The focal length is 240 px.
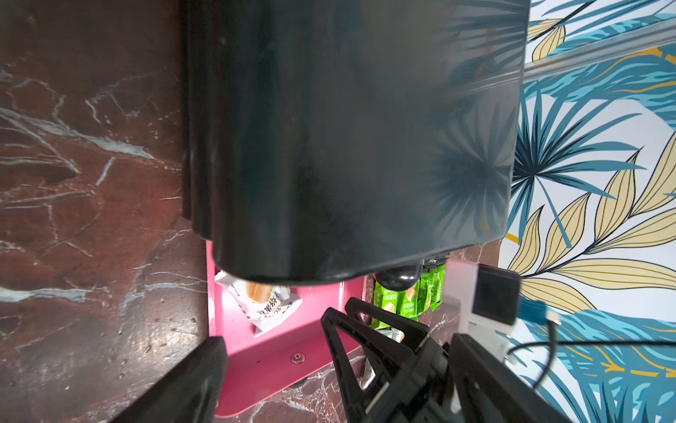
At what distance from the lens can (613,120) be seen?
0.56 m

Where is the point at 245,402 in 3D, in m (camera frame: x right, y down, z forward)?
(-0.082, 0.160, 0.210)

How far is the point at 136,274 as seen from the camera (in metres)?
0.19

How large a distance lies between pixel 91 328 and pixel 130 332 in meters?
0.02

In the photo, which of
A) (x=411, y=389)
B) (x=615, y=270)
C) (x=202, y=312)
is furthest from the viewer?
(x=615, y=270)

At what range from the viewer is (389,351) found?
0.533 ft

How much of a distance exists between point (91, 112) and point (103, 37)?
50 millimetres

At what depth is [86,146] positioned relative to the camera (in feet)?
0.54

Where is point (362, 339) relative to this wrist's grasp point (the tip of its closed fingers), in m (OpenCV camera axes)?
(0.020, 0.042, 0.086)

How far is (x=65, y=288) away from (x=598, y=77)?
1.00 m

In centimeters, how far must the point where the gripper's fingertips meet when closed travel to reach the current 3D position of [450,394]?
11.3

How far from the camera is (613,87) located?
56.1 centimetres

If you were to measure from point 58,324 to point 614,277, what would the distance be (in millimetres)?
929

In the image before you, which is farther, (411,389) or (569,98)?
(569,98)

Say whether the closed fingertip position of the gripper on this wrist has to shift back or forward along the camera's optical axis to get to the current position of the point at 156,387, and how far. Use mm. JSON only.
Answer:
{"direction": "back", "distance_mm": 29}

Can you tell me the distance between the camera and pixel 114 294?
0.18 metres

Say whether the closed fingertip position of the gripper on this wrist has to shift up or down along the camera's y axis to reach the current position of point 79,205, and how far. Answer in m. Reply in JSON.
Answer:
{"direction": "up", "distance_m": 0.054}

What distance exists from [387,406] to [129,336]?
20.5 centimetres

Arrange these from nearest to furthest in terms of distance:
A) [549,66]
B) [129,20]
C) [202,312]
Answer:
1. [129,20]
2. [202,312]
3. [549,66]

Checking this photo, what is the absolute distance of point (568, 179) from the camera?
0.62 meters

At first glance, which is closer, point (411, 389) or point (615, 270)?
point (411, 389)

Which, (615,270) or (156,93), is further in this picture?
(615,270)

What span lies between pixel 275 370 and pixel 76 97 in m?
0.27

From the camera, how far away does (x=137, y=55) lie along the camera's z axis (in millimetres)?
177

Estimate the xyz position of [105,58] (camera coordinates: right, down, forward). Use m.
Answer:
(-0.164, -0.101, 0.167)

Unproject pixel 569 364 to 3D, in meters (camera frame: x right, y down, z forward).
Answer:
(0.600, 0.370, 0.605)

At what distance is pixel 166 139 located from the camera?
0.632 ft
